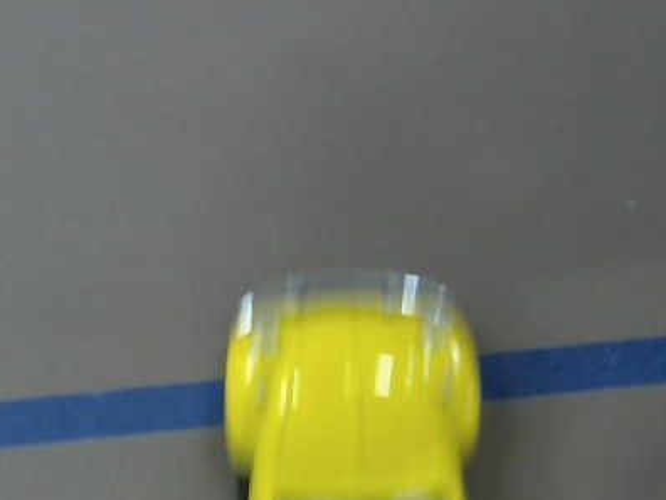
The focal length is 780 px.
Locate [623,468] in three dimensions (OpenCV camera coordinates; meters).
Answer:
(0.062, 0.047, 0.171)

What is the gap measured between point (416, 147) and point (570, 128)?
0.033m

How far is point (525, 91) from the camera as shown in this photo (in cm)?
17.0

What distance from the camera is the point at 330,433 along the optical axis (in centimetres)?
13.2

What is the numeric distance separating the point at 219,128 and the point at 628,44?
0.289 feet

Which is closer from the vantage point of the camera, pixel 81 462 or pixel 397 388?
pixel 397 388

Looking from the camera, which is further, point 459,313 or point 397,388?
point 459,313

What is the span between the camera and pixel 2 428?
163 millimetres

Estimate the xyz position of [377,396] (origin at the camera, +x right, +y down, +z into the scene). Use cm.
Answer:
(0.8, 2.5, 13.5)

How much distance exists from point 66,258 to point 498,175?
9.4cm

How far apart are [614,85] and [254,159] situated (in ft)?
0.255

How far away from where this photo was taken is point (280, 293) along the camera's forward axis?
0.167 metres

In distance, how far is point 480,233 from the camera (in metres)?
0.170

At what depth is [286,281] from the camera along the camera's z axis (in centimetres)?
16.7

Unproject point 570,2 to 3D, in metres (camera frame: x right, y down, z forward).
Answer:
(0.050, -0.052, 0.170)

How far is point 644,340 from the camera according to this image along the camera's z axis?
171mm

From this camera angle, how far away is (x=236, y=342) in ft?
0.487

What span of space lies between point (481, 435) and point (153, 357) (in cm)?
7.2

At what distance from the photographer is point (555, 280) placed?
0.561 ft

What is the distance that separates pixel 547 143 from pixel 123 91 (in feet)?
0.298

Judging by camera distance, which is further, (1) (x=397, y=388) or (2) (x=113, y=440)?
(2) (x=113, y=440)
